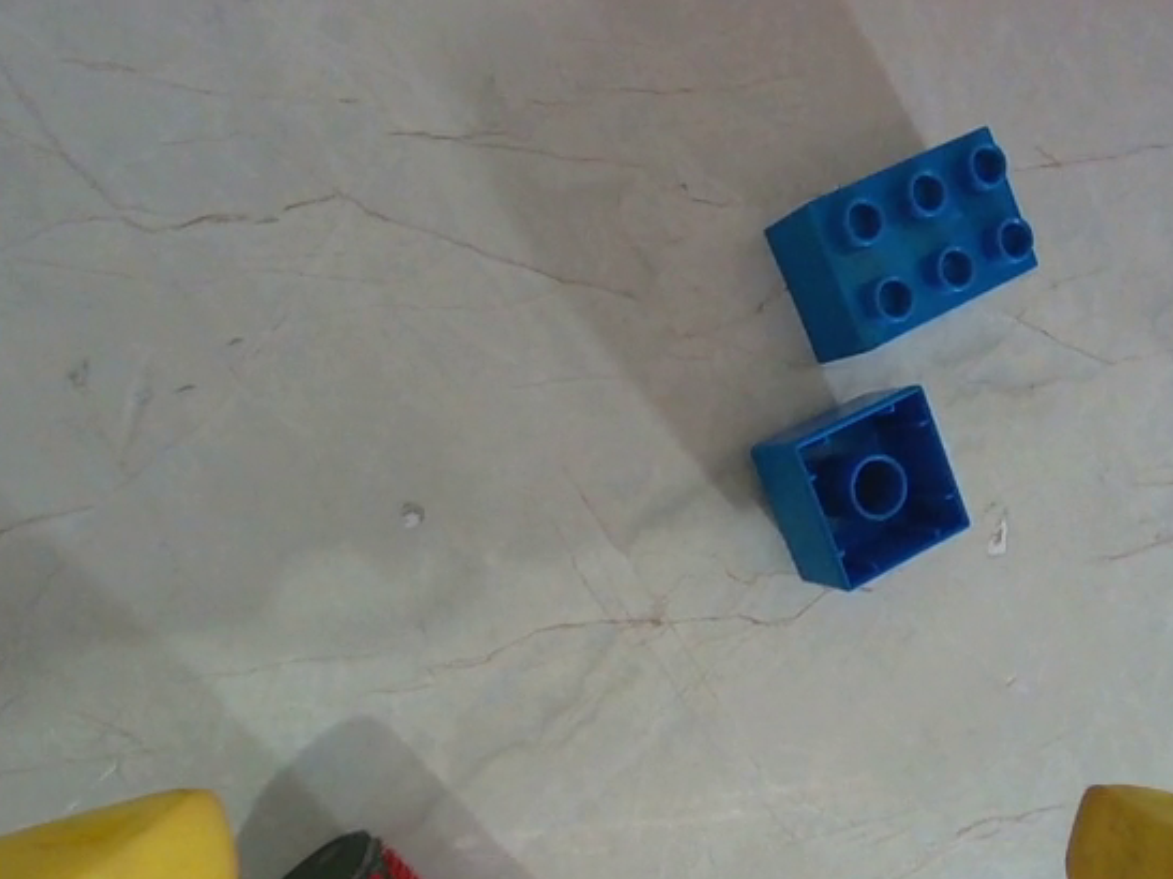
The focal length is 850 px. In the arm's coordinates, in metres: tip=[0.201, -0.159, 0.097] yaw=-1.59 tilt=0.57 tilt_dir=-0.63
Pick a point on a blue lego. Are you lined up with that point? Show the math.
Blue lego: pixel (903, 245)
Where the gripper would land: (509, 695)
Error right in the image: about 0.076 m
Error up in the image: about 0.090 m
Image right, in the arm's axes = (cos(yaw), sin(yaw)) = (cos(-1.59), sin(-1.59)) = (-0.019, -1.000)
Image up, in the arm's axes = (-sin(yaw), cos(yaw)) = (1.000, -0.019)
Move = error right * image right + error up * image up = 0.076 * (-0.019, -1.000) + 0.090 * (1.000, -0.019) = (0.089, -0.078) m
Target = tip + move = (0.201, -0.159) + (0.089, -0.078) = (0.290, -0.237) m
Length of the move = sqrt(0.089^2 + (-0.078)^2) = 0.118 m
Lined up (within 0.02 m)? 0.118 >= 0.02, so no
